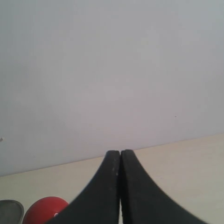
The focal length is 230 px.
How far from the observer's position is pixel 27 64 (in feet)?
2.037

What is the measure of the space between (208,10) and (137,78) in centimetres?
23.8

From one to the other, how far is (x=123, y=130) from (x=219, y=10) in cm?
39.7

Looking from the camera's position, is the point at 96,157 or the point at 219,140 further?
the point at 96,157

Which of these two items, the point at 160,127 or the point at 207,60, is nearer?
the point at 207,60

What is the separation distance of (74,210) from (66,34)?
577mm

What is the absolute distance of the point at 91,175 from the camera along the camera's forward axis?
61.8 cm

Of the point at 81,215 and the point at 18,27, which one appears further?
the point at 18,27

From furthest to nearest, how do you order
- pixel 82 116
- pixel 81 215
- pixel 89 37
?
pixel 82 116 → pixel 89 37 → pixel 81 215

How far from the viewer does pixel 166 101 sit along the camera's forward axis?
25.16 inches

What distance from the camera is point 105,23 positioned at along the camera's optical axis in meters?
0.573

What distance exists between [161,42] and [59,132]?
15.16 inches

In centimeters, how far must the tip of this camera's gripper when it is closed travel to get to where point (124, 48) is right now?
51.1

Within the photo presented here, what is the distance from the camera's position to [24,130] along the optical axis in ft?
2.267

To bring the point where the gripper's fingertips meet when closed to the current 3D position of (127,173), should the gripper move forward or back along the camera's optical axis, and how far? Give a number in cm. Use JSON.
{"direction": "back", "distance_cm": 2.9}

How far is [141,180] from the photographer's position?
8.7 cm

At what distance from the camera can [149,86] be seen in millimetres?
627

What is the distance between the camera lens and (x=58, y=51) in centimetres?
60.5

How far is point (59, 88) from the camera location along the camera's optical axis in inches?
25.23

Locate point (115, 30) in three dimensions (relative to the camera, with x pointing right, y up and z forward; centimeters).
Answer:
(0.8, 20.8, 57.8)

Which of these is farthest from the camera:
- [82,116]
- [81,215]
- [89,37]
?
[82,116]

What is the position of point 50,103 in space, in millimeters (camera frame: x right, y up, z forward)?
(-175, 23, 658)

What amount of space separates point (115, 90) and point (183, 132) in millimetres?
235

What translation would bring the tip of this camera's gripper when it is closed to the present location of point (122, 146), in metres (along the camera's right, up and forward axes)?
(0.029, -0.074, 0.575)

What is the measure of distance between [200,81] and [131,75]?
0.614ft

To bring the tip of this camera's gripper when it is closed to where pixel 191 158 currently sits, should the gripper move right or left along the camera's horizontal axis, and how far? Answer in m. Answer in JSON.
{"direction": "right", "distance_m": 0.196}

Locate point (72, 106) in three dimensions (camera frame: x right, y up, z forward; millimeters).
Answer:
(-112, 17, 657)
